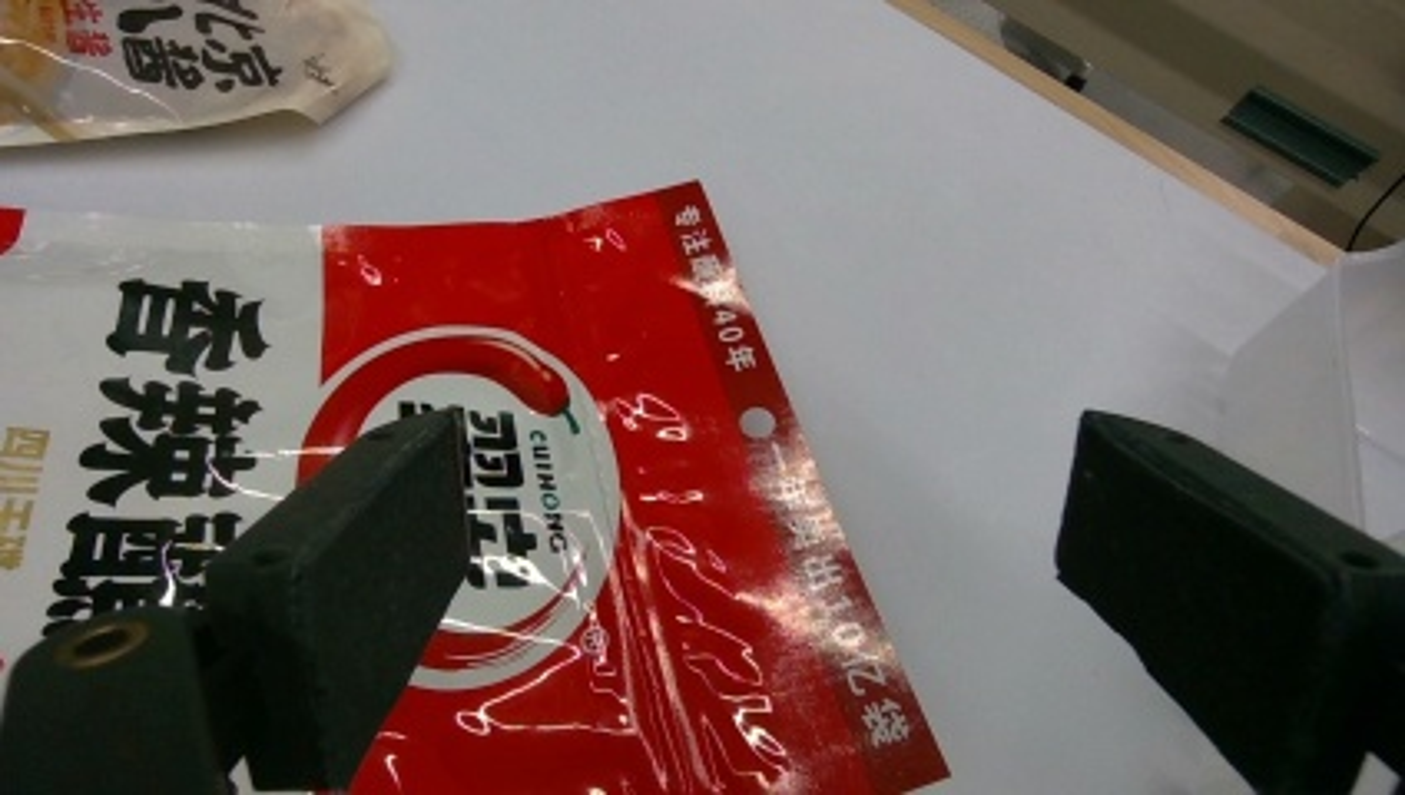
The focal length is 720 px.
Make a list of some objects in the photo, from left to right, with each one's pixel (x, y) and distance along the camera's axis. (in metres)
- beige food packet: [67, 67]; 0.173 m
- red food packet: [661, 591]; 0.141 m
- white plastic container: [1313, 402]; 0.202 m

